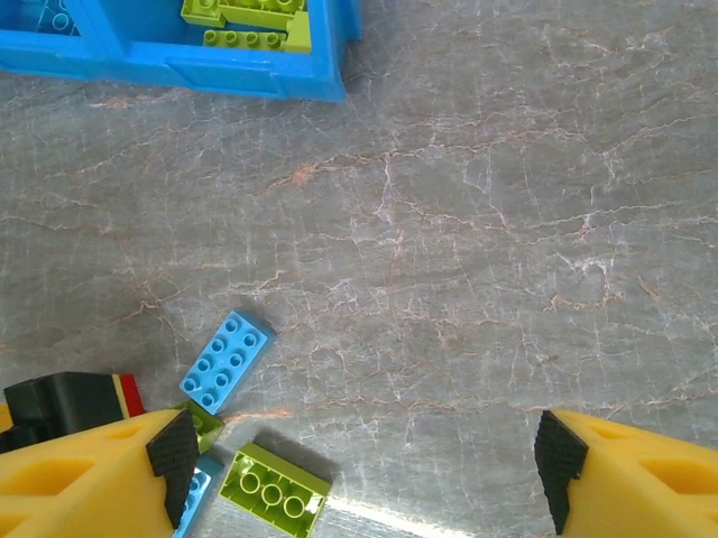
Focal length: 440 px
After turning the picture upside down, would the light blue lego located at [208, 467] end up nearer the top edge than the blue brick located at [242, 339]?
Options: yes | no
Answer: yes
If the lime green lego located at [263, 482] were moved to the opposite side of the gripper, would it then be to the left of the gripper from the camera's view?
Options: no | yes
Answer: no
